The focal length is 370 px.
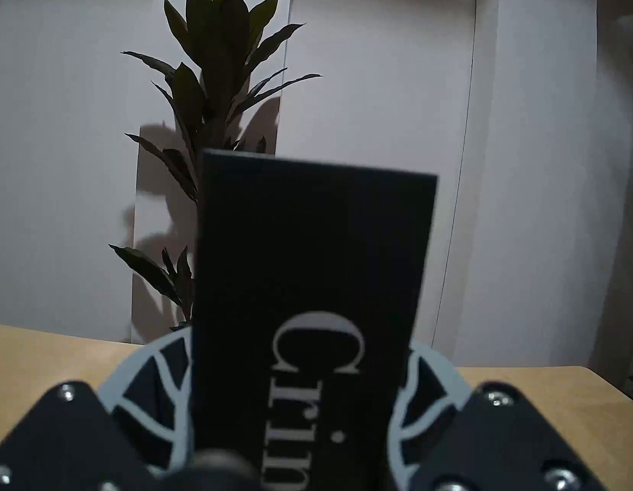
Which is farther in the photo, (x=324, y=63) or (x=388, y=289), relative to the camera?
(x=324, y=63)

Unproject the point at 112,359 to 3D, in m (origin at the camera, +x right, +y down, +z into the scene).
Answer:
(-0.260, 0.148, 0.450)

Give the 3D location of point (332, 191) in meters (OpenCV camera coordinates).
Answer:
(0.003, -0.010, 0.073)

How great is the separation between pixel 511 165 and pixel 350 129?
25.42 inches

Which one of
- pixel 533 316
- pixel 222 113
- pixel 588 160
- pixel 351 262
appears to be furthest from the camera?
pixel 588 160

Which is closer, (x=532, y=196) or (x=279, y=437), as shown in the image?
(x=279, y=437)

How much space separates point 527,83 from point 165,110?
137.8cm

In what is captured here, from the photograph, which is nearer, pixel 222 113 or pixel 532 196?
pixel 222 113

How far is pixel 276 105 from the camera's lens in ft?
4.17

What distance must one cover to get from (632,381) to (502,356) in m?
1.08

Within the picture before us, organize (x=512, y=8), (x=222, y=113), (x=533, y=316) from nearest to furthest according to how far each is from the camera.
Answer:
(x=222, y=113)
(x=512, y=8)
(x=533, y=316)

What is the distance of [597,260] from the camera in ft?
5.77

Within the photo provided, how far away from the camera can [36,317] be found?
4.920 ft

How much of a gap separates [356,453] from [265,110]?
51.62 inches

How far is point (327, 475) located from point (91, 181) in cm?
164.6

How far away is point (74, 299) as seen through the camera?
149.9cm

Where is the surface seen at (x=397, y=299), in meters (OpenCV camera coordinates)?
(0.017, 0.011, 0.079)

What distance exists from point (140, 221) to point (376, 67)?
1.12m

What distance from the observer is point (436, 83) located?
1505mm

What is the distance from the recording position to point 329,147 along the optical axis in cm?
151.9

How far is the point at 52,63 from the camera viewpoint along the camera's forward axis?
130.0cm

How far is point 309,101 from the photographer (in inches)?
57.99

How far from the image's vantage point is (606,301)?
181.1 cm
